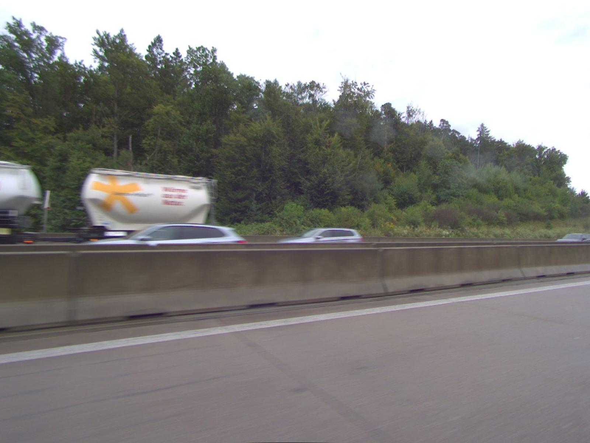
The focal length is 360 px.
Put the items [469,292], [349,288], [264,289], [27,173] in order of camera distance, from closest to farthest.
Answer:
[264,289] < [349,288] < [469,292] < [27,173]

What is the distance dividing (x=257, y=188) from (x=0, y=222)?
37299 mm

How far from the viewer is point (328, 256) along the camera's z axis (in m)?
7.64

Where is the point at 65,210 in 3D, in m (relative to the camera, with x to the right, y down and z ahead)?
(-9.42, -0.43, 14.85)

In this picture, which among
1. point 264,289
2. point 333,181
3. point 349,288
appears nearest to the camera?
point 264,289

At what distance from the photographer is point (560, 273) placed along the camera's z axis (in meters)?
12.1

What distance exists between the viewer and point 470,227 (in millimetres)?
47996

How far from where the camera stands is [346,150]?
6002 centimetres

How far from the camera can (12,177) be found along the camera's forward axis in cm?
1384

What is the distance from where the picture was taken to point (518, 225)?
5534 centimetres

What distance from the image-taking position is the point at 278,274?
700cm

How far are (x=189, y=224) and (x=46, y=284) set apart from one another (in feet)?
41.9

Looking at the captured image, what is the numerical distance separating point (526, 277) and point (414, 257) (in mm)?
4812

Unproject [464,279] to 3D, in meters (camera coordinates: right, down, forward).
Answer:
(4.53, 1.50, 9.76)

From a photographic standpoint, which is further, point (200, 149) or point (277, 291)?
point (200, 149)

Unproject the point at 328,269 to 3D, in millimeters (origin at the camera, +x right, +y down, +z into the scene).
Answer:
(686, 951, 7542)

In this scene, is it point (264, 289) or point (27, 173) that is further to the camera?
point (27, 173)

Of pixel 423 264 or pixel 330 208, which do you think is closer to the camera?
pixel 423 264

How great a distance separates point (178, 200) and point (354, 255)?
11449 mm

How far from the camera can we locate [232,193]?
18419 mm

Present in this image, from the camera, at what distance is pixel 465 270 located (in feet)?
32.8

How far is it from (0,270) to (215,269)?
2994mm

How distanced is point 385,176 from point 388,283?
70.2 meters
